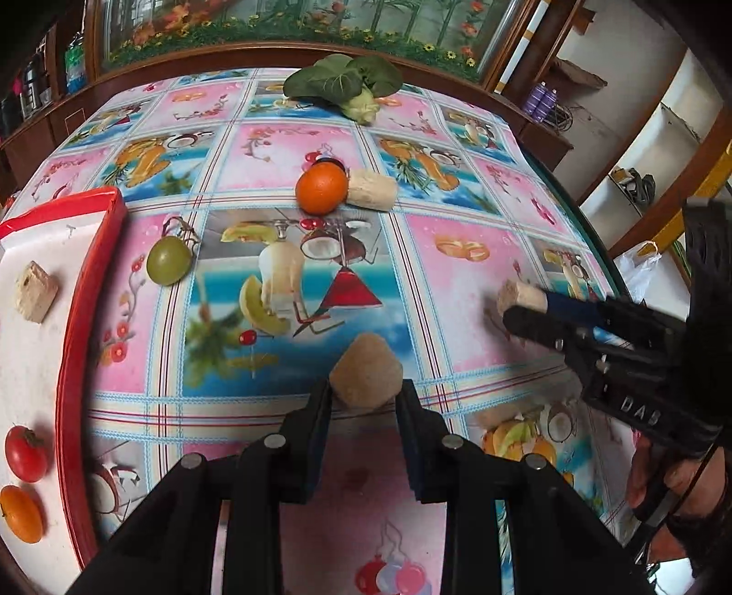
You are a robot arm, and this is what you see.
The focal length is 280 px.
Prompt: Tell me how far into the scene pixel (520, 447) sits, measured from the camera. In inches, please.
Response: Maybe 5.4in.

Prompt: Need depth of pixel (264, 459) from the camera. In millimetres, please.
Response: Maybe 64mm.

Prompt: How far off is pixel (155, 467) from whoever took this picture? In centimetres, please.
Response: I'd say 8.8cm.

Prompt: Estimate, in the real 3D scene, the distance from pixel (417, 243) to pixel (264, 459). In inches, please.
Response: roughly 6.6in

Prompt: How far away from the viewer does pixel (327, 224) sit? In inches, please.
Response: 7.0in from the camera.

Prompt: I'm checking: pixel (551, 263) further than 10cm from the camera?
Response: yes

